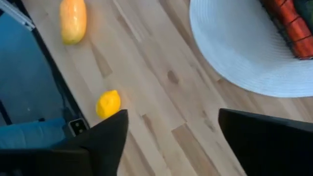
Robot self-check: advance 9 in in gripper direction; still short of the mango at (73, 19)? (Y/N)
Y

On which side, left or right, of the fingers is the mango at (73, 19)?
left

